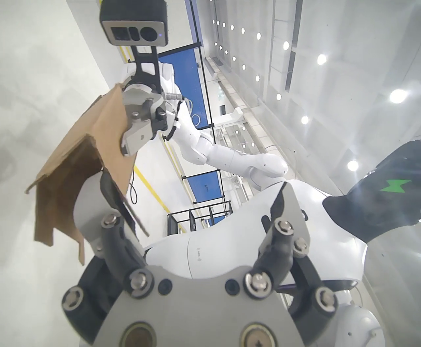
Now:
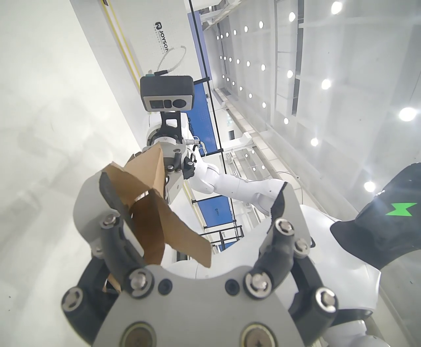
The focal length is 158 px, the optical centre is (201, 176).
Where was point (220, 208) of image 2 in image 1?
[210, 184]
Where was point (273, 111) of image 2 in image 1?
[266, 86]
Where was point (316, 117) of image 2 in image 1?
[309, 94]
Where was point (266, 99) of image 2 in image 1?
[260, 72]
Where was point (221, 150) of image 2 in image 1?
[211, 125]
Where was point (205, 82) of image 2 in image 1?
[196, 49]
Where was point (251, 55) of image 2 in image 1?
[246, 21]
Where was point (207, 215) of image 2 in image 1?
[197, 191]
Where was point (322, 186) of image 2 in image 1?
[308, 165]
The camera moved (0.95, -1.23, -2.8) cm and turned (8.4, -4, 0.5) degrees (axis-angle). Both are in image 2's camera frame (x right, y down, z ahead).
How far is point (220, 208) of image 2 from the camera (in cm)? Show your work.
Same point in image 1: (210, 184)
Lens distortion: small
Corrected for the turn = (210, 184) rotated by (-8.4, 4, -0.5) degrees = (222, 208)
Disparity in x = 222 - 220 = 2 px, too small to triangulate
Depth ≈ 441.6 cm
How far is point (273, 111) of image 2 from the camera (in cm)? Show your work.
Same point in image 1: (266, 86)
Lens distortion: small
Corrected for the turn = (266, 86) rotated by (-8.4, 4, -0.5) degrees = (274, 112)
Disparity in x = 274 - 273 = 1 px, too small to triangulate
Depth ≈ 539.0 cm
